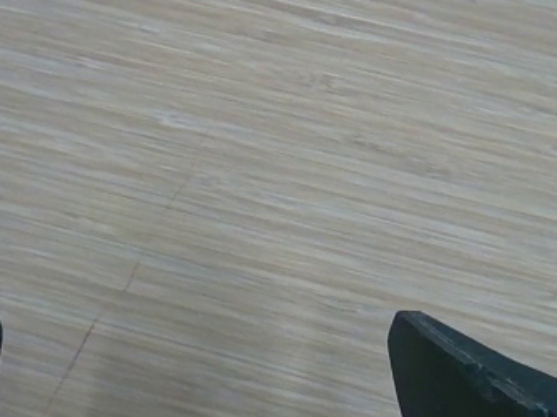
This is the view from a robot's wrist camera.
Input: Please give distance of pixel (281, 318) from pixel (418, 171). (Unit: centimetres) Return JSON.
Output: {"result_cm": 7.9}
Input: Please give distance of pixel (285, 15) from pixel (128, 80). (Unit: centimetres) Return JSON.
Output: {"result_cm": 7.4}
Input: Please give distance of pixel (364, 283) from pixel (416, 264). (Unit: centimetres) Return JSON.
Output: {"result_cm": 2.0}
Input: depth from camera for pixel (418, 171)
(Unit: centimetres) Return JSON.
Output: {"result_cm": 25.0}
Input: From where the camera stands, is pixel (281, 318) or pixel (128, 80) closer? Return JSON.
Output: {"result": "pixel (281, 318)"}
